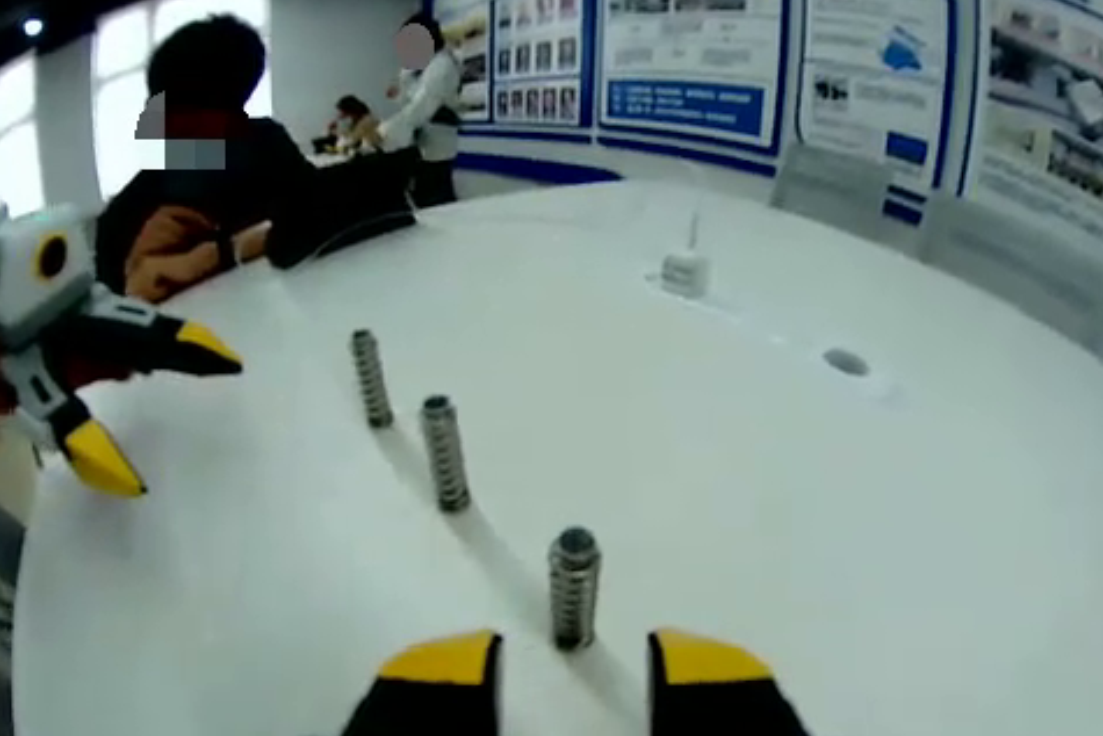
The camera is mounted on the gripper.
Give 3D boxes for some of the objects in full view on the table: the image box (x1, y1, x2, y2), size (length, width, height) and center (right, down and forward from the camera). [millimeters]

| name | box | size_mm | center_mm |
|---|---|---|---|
| metal spring | [548, 527, 601, 650] | [15, 9, 59] | [6, 74, 144] |

